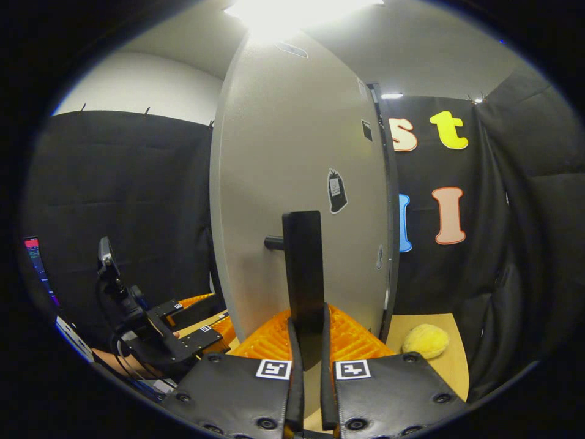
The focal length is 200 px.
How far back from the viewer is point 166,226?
1.142 m

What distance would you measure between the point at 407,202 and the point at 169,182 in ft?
5.027

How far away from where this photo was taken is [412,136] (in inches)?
29.71

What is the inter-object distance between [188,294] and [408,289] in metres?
1.338

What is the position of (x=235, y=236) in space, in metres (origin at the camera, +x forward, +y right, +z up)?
(0.113, -0.034, -0.011)

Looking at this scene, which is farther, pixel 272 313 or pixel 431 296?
pixel 431 296

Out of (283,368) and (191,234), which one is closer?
(283,368)

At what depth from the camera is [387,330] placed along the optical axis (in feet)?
1.160

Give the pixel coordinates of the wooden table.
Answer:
(456,366)

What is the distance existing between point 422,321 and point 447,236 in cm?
45.8

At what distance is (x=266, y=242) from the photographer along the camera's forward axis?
129 millimetres

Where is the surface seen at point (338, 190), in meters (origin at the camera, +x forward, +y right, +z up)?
(0.205, 0.049, 0.036)

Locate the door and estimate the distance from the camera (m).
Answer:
[287, 152], 0.148 m

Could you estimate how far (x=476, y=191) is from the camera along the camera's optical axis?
61.3 cm

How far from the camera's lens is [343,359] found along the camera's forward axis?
69 mm

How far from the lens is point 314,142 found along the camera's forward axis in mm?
174

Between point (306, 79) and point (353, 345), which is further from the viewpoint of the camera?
point (306, 79)

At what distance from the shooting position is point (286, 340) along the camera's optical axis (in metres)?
0.093

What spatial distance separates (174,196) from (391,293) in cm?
144.4
